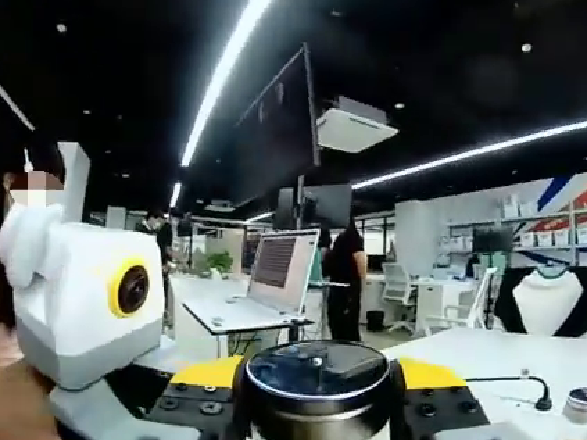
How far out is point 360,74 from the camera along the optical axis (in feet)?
8.844

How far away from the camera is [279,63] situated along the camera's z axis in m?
2.625

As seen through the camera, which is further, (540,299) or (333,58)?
(333,58)

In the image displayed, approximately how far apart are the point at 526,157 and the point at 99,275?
18.380 feet

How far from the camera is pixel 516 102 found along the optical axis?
244.9cm

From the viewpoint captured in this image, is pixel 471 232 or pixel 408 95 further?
pixel 471 232

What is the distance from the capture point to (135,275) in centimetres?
11.4

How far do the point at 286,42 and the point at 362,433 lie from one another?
2818mm

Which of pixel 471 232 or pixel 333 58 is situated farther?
pixel 471 232

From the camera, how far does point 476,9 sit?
1492 millimetres

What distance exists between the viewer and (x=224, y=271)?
3289mm

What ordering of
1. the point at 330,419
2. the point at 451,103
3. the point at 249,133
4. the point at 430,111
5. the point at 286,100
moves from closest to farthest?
the point at 330,419, the point at 286,100, the point at 249,133, the point at 451,103, the point at 430,111

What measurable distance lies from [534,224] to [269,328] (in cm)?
520.2

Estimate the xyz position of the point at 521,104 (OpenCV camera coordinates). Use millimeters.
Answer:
(2628, -1402, 2466)

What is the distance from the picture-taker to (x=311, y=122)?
0.668 meters

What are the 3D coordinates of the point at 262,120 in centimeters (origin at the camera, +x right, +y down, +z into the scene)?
(-10.3, -32.6, 91.4)

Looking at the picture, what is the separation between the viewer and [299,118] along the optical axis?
28.11 inches

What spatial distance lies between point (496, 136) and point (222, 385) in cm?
449.7

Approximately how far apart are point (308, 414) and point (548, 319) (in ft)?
4.008

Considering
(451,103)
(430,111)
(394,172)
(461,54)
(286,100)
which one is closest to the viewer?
(286,100)

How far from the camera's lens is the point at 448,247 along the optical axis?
518.0cm

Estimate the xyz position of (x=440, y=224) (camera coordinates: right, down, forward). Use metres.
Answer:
(2.999, 0.069, 5.454)

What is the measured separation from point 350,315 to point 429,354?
151.7 cm
